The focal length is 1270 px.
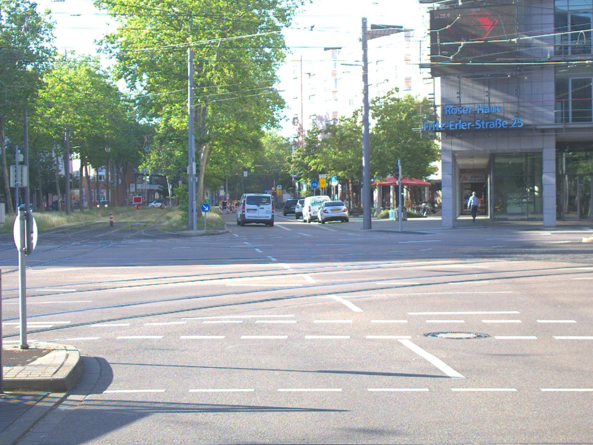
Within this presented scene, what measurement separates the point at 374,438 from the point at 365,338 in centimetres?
607

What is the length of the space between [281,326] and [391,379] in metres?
4.64

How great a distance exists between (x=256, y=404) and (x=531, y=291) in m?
11.7

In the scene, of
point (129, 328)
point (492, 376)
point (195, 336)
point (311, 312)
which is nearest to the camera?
point (492, 376)

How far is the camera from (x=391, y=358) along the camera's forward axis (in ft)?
41.1

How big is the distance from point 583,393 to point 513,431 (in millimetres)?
1740

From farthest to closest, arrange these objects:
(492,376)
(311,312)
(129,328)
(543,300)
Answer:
(543,300) > (311,312) > (129,328) > (492,376)

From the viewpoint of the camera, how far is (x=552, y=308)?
17.9 meters

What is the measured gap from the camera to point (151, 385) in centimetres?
1081

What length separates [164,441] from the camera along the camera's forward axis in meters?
8.21

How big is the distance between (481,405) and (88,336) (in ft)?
21.3

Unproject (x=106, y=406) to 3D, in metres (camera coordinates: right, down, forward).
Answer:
(-1.41, 1.36, 9.49)

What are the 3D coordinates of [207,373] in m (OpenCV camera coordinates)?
(-0.80, 1.35, 11.50)

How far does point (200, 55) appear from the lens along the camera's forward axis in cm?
7948

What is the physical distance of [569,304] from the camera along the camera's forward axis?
1834 cm

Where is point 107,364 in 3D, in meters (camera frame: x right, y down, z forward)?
(-1.80, 1.34, 12.13)

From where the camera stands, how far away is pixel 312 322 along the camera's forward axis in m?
16.1

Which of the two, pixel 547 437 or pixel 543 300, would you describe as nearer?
pixel 547 437

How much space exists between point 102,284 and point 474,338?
1109cm

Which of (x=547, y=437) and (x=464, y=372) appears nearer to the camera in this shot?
(x=547, y=437)

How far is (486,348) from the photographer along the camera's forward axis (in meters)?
13.4

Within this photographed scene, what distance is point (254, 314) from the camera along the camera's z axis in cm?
1731

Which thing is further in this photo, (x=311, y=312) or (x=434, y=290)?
(x=434, y=290)
